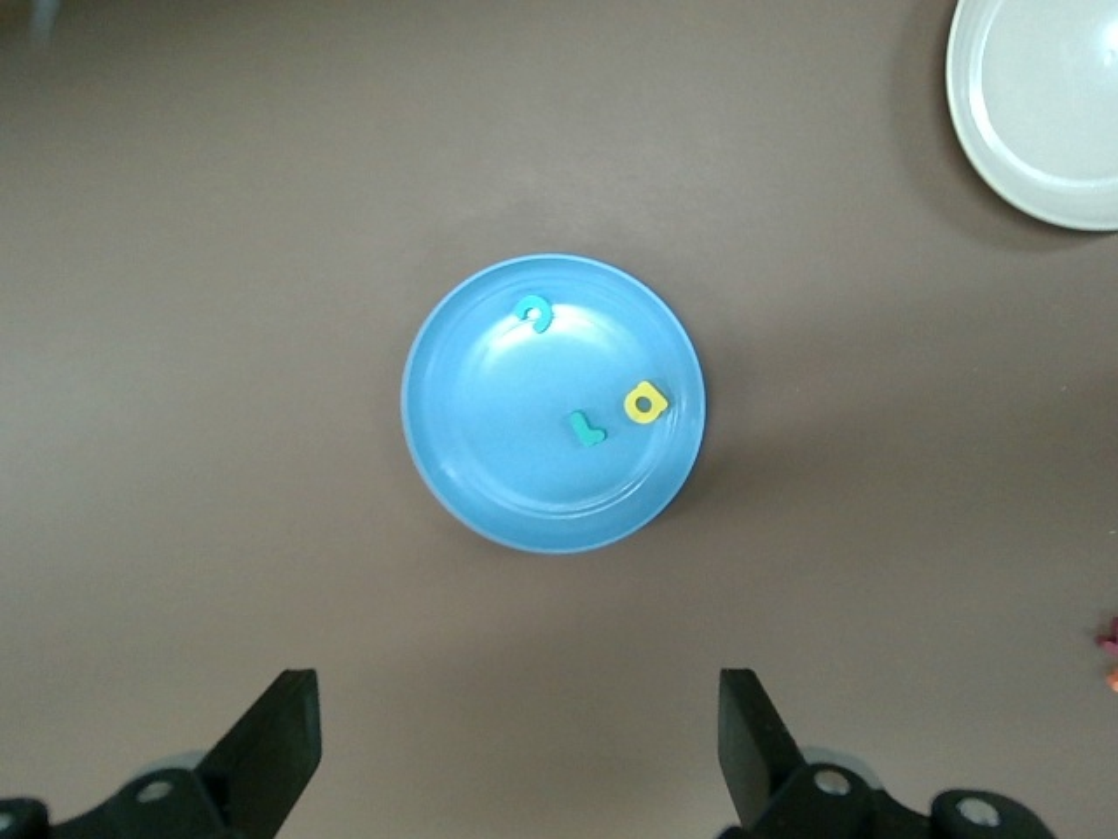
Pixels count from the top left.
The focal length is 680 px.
In the real world, how wide is the blue plate in inches? A rough figure will do. Tell me briefly. I'd say 8in.
